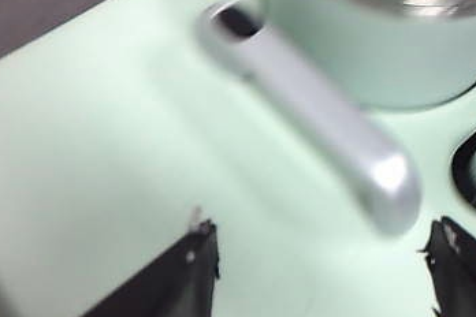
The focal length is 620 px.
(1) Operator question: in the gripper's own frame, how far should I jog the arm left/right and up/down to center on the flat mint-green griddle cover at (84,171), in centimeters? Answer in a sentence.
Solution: To center the flat mint-green griddle cover at (84,171) on the tool axis, the gripper moves 11.3 centimeters left and 6.5 centimeters down.
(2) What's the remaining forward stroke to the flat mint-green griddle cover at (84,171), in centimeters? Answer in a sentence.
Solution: The fingertips would draw even with the flat mint-green griddle cover at (84,171) after a forward move of 15.1 centimeters.
